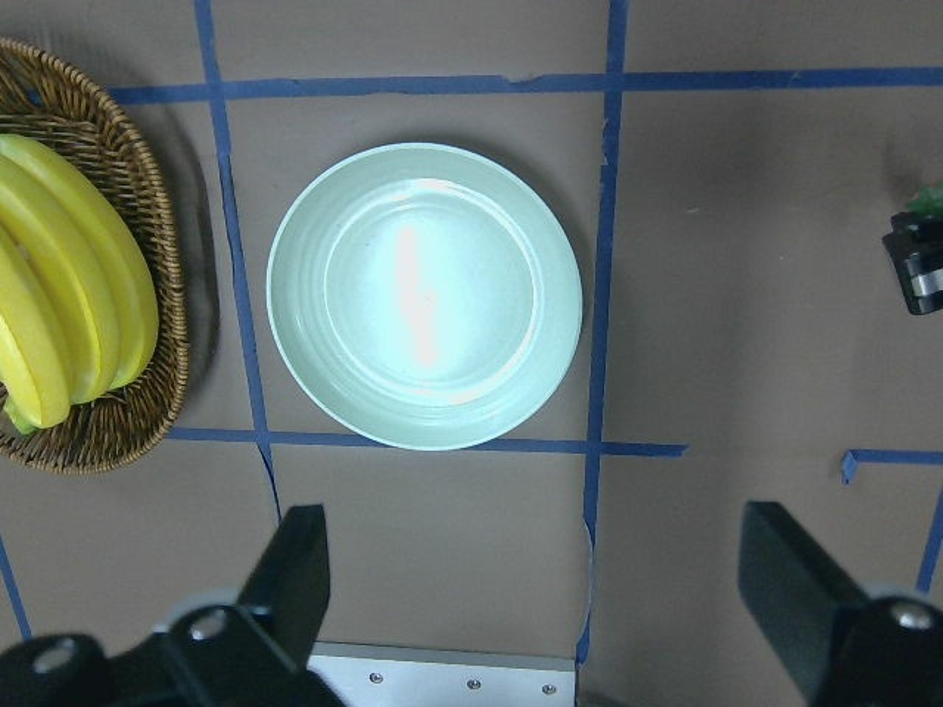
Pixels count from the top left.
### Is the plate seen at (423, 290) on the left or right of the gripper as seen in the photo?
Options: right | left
left

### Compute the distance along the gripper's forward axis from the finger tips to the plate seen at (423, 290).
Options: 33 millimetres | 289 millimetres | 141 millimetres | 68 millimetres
289 millimetres

